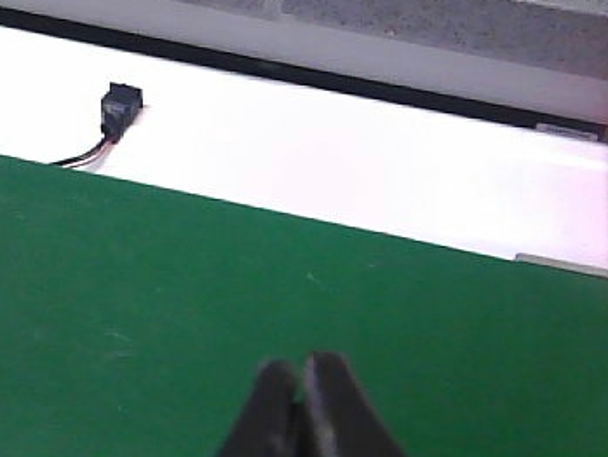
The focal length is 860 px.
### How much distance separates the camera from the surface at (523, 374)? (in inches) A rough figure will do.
13 inches

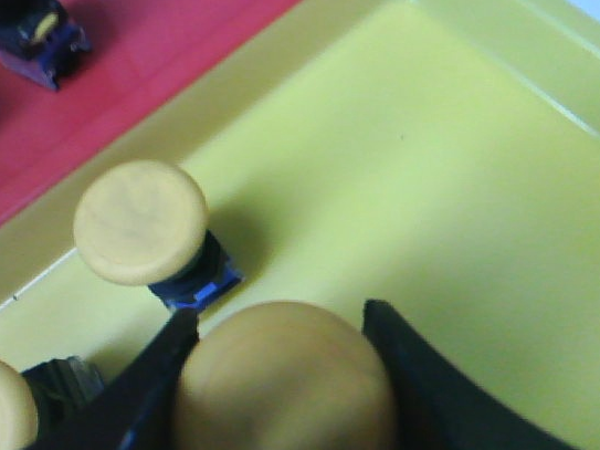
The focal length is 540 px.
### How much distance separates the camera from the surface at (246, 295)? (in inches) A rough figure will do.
9 inches

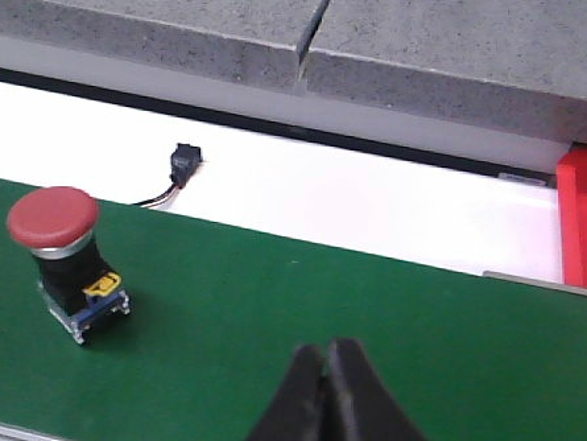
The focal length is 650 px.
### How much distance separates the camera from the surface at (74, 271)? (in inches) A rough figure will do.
12 inches

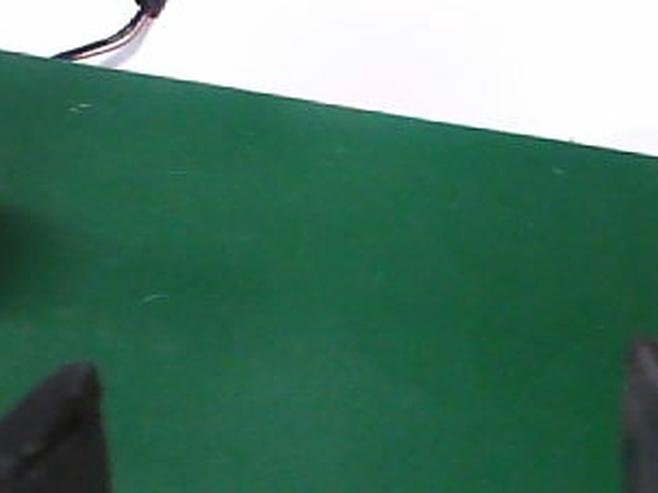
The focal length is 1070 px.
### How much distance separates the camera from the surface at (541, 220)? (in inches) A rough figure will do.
13 inches

